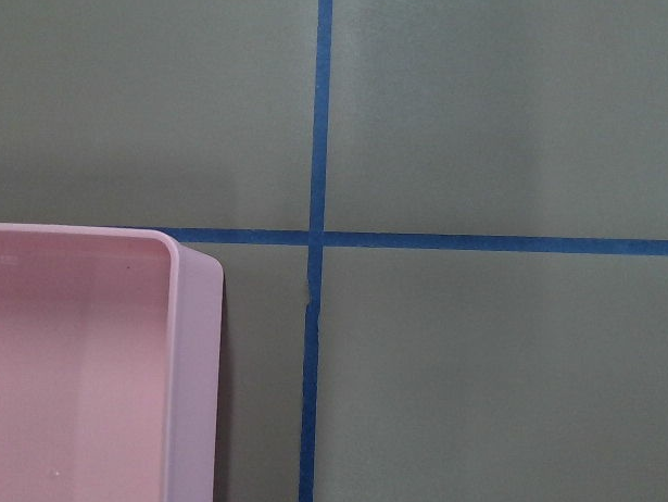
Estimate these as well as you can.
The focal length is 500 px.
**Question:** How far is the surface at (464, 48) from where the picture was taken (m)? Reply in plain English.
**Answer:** From the lens, the surface at (464, 48) is about 0.346 metres away.

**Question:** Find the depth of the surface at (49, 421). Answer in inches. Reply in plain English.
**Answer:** The distance from the camera to the surface at (49, 421) is 14.0 inches.

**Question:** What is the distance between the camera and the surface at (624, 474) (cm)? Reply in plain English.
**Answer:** The surface at (624, 474) lies at roughly 32.3 centimetres from the camera.

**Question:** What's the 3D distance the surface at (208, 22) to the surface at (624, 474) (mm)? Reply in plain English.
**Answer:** The actual distance between the surface at (208, 22) and the surface at (624, 474) is close to 420 millimetres.

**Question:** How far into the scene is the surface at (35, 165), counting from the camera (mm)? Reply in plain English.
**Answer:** The depth of the surface at (35, 165) is 370 millimetres.

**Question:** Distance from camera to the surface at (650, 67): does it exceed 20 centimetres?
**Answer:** Yes

